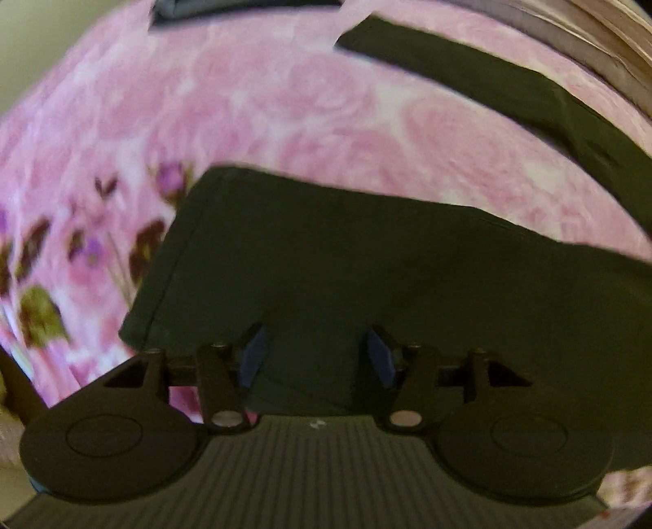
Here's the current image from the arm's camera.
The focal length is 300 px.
(1) the pink flowered blanket at (253, 106) vs the spot at (400, 472), which is further away
Solution: The pink flowered blanket at (253, 106)
(2) The spot at (401, 235) and the spot at (375, 409): which is further from the camera?
Solution: The spot at (401, 235)
(3) Distance of the grey pillow at (228, 10) from the lens?
Solution: 13.5 inches
(4) So how far away from us is the spot at (377, 422) in this picture?
Solution: 2.4 inches
